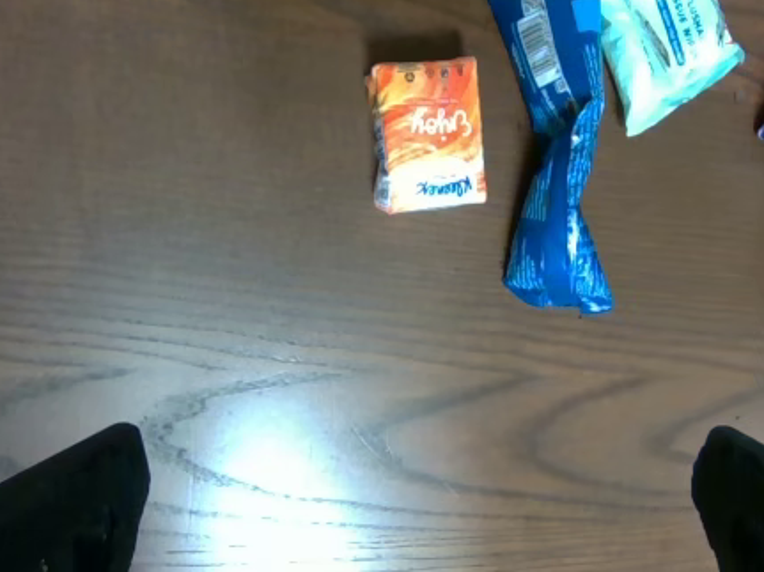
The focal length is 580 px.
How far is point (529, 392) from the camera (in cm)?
35.0
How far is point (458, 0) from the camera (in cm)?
30.9
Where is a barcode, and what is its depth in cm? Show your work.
Pixel: (532, 25)
Edge pixels: (529, 14), (551, 81)
Apparent span = √((551 - 529)² + (81 - 14)²) = 71 px
Physical span ≈ 3.6 cm
Distance = focal length · physical span / apparent span = 580 · 3.6 / 71 = 29.4 cm
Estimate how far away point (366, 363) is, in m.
0.321
